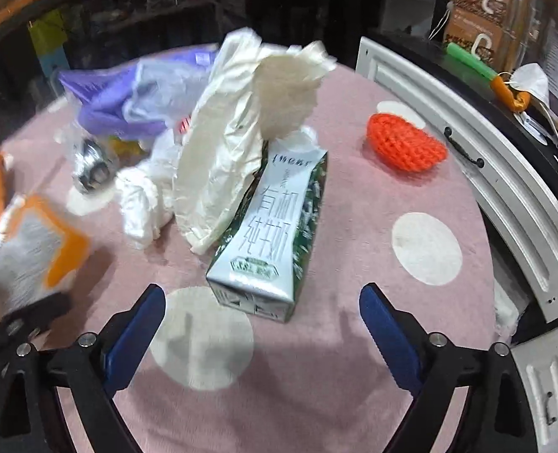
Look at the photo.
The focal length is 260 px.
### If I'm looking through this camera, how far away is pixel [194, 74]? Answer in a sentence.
The distance between the lens and pixel [194, 74] is 0.146 m.

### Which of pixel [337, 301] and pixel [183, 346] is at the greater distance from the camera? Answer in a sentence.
Between pixel [183, 346] and pixel [337, 301], the one that lies farther from the camera is pixel [337, 301].

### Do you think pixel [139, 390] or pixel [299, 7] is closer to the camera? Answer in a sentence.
Comparing how far pixel [139, 390] and pixel [299, 7] are from the camera, the nearer is pixel [139, 390].

